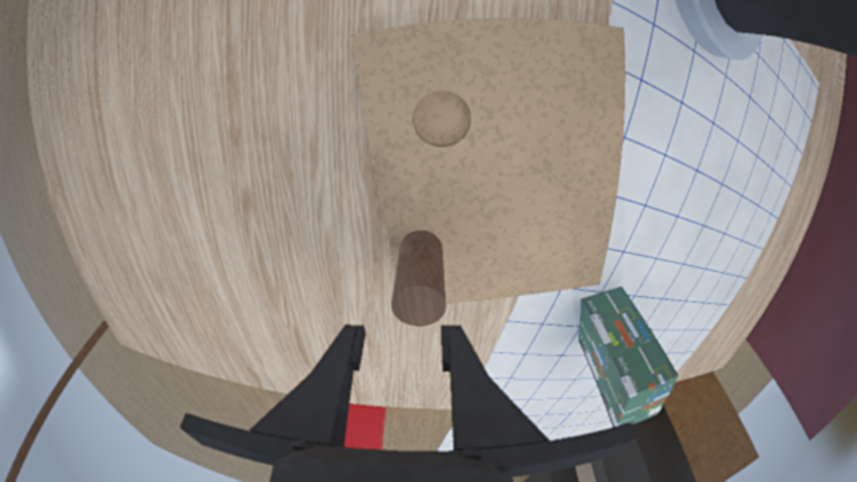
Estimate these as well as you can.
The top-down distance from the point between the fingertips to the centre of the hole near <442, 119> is 0.056 metres.
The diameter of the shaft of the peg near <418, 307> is 0.027 metres.
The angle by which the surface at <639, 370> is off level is 90 deg.
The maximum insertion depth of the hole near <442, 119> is 0.007 metres.
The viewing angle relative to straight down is 31 deg.
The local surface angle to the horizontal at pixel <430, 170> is 0 deg.
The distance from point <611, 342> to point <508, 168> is 0.139 metres.
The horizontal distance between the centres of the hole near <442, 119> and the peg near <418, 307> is 0.081 metres.
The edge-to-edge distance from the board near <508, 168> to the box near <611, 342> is 0.016 metres.
